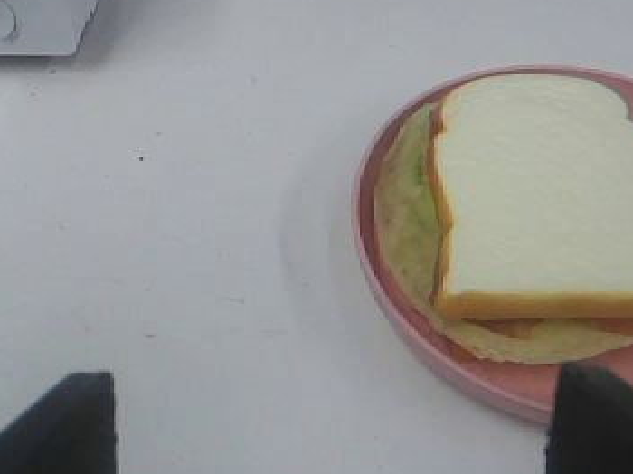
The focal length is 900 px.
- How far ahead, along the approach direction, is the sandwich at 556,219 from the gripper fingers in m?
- 0.262 meters.
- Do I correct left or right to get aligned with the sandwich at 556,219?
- Right.
